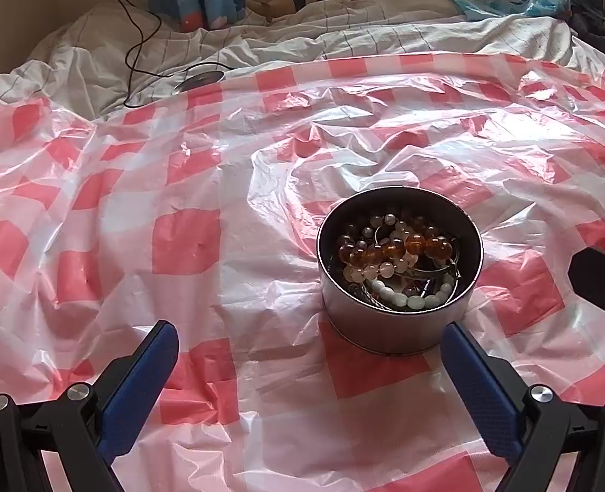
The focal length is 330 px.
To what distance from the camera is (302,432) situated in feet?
0.50

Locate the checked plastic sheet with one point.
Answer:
(183, 238)

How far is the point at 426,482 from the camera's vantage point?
124 mm

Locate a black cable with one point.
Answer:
(135, 10)

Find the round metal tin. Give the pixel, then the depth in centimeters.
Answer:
(398, 317), 14.7 centimeters

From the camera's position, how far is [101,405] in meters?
0.06

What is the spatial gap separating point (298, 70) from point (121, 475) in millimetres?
523

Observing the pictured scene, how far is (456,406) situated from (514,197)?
17.6 cm

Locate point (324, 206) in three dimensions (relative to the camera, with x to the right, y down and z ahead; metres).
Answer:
(0.018, -0.033, 0.269)

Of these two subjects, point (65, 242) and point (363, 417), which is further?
point (65, 242)

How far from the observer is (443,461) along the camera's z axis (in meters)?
0.13

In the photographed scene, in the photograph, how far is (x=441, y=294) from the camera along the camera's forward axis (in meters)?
0.17

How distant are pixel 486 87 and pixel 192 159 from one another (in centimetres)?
45.3

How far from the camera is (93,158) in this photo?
1.174 ft

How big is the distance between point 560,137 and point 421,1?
0.74 metres

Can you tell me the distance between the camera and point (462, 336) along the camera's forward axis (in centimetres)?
9.8

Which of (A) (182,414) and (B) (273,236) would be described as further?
(B) (273,236)

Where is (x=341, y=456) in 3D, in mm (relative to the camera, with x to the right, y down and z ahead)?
(19, 108, 141)

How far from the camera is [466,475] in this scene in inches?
4.78

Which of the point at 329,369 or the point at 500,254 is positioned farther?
the point at 500,254
